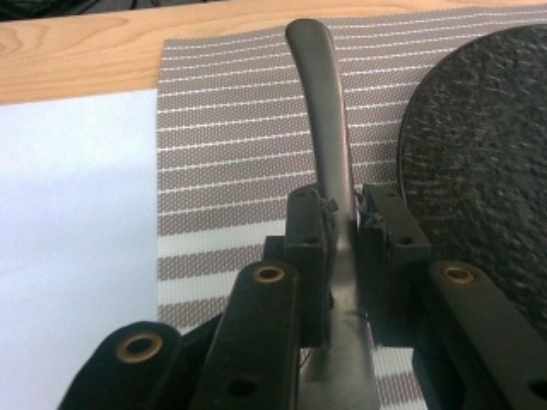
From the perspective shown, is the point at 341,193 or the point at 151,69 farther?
the point at 151,69

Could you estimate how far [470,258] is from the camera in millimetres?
157

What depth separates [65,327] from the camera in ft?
0.573

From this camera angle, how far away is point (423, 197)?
166 mm

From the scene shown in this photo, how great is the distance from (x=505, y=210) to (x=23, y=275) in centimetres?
23.4

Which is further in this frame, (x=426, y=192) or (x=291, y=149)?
(x=291, y=149)

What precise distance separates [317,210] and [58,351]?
0.144 meters

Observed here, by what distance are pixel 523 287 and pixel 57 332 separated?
8.24 inches

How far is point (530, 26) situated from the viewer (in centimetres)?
20.1

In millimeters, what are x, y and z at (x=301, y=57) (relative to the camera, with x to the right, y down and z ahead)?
(11, -54, 136)

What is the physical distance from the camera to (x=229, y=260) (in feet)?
0.595

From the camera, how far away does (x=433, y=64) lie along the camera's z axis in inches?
8.89

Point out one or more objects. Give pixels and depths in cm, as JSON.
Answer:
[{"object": "dark metal utensil", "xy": [325, 128], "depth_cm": 11.8}, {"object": "striped placemat", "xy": [235, 146], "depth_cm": 20.8}]

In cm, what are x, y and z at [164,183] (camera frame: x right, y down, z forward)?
(-5.7, -1.1, 20.1)

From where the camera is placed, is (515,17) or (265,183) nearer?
(265,183)

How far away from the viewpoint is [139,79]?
25.2cm

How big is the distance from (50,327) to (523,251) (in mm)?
220

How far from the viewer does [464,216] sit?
167 millimetres
